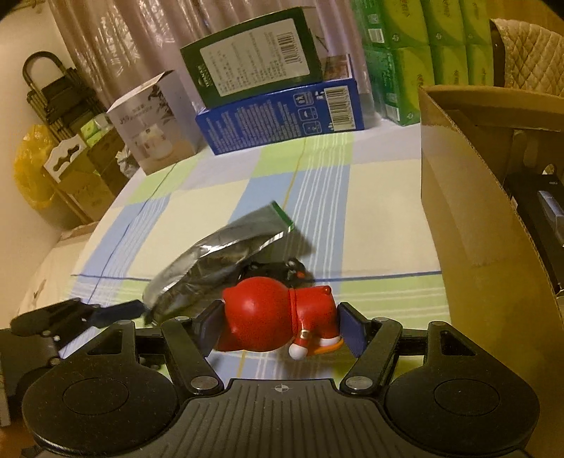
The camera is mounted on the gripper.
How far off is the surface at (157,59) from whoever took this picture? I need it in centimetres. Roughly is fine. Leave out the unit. 114
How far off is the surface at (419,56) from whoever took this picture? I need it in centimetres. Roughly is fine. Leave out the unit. 28
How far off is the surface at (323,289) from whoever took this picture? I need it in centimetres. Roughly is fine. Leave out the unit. 14
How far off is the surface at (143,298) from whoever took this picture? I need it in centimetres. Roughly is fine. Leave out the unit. 24
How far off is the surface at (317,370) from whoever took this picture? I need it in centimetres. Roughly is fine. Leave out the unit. 18
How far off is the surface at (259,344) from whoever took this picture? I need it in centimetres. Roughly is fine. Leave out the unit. 12
